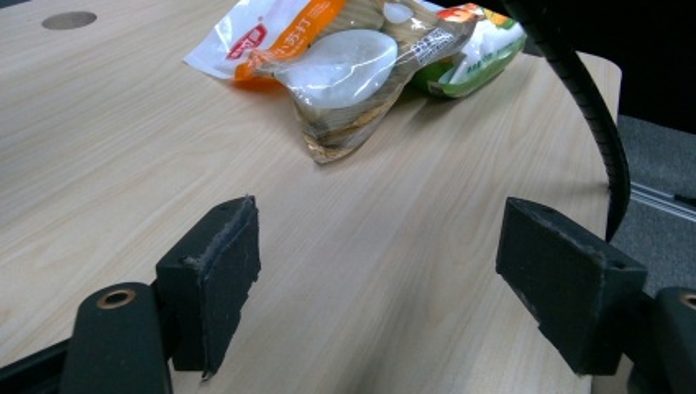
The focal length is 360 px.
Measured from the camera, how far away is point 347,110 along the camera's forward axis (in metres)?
0.236

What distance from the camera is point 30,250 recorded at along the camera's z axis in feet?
0.597

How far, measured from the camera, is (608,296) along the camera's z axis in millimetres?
67

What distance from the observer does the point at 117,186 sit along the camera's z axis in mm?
214

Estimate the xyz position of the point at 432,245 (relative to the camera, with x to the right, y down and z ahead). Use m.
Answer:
(0.047, 0.027, 0.193)

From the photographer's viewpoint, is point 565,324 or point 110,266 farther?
point 110,266

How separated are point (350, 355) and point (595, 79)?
340mm

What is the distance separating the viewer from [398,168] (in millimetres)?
235

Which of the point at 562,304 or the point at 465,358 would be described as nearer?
the point at 562,304

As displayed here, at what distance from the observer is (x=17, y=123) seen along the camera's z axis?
0.822ft

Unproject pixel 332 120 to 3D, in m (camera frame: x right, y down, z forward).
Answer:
(-0.009, -0.050, 0.234)

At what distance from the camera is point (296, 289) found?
0.173 metres

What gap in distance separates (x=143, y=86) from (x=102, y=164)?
9.4cm

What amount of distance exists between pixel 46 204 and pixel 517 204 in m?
0.244

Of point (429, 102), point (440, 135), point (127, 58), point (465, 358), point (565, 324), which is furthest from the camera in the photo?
point (127, 58)

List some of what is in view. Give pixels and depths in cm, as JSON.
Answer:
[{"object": "orange-and-white packet", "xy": [329, 58], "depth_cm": 26.0}, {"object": "green packet", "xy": [480, 50], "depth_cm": 26.1}]

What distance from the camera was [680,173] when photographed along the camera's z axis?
1224mm

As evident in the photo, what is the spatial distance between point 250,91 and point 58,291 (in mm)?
189
